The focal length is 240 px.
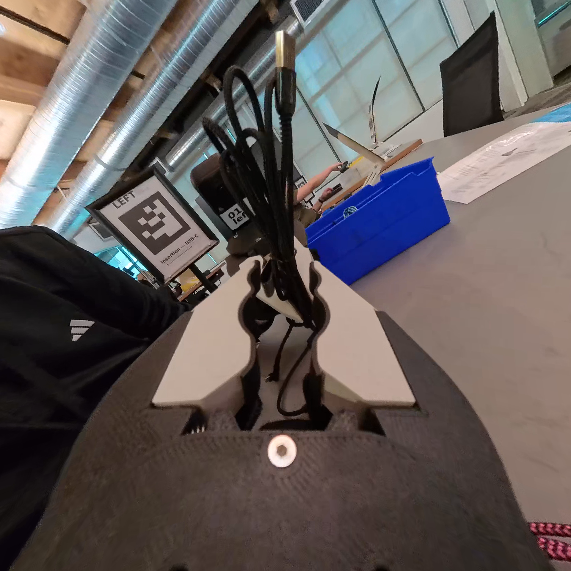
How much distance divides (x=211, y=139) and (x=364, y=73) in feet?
17.71

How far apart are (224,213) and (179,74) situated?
11.670 ft

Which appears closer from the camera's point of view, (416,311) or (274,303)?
(274,303)

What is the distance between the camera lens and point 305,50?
13.196 ft

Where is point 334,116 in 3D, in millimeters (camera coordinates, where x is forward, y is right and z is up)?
(4361, 891, 3078)

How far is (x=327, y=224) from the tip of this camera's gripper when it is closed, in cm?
45.4

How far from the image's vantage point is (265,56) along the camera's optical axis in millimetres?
3556

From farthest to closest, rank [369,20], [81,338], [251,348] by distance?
[369,20] > [81,338] > [251,348]

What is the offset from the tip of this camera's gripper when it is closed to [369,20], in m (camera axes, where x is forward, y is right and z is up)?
(3.576, 1.312, 4.112)

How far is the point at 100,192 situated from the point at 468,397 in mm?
4987

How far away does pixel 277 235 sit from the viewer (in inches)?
5.62

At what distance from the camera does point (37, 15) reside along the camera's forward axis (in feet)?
6.93

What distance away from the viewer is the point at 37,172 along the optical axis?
108.23 inches

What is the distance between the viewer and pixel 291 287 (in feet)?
0.55

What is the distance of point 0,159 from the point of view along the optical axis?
9.489ft

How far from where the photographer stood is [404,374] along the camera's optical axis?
70 mm

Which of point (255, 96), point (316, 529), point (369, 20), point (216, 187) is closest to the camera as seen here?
point (316, 529)

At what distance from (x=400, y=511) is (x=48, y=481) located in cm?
34.8

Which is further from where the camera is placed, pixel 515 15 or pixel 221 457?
pixel 515 15

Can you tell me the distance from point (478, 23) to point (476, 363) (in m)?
5.58

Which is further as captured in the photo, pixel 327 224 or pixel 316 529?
pixel 327 224

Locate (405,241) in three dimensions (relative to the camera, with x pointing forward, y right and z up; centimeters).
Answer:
(38.2, 19.2, 7.1)

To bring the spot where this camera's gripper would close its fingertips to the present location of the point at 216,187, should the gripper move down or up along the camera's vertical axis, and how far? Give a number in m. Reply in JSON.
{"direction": "up", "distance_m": 0.082}

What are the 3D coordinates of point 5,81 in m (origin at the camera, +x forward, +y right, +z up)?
(2.299, -2.684, 1.962)

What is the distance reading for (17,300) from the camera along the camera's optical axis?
0.28 metres

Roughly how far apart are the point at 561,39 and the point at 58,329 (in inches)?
228.68

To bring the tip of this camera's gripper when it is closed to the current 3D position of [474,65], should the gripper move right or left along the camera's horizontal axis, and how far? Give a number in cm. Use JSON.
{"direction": "right", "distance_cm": 88.4}
